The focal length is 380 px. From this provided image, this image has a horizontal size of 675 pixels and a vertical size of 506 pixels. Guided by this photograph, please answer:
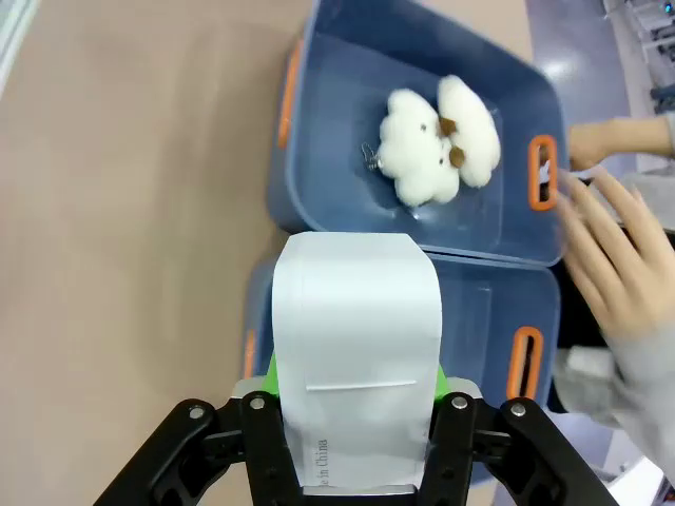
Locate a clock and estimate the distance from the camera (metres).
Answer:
(357,315), 0.097 metres

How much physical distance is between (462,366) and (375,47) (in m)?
0.33

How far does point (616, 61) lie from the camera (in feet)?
6.95

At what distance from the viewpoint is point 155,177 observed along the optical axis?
26.5cm

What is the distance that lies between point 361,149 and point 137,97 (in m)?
0.20

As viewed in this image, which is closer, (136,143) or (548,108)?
(136,143)

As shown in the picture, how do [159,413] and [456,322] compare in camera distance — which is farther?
[456,322]

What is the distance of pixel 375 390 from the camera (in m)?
0.10

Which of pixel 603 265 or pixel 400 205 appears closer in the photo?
pixel 603 265

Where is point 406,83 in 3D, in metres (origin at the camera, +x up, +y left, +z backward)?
(0.178, -0.069, -0.350)

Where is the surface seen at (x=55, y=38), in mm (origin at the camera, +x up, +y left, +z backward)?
(191, 243, -218)

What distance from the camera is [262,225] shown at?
301 millimetres

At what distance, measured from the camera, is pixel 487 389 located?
1.212ft

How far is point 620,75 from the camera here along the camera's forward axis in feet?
6.99

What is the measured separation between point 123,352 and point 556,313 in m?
0.37

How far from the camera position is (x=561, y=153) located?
1.096ft

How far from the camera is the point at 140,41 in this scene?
253 millimetres

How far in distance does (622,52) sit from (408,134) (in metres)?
3.35

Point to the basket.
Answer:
(485,315)
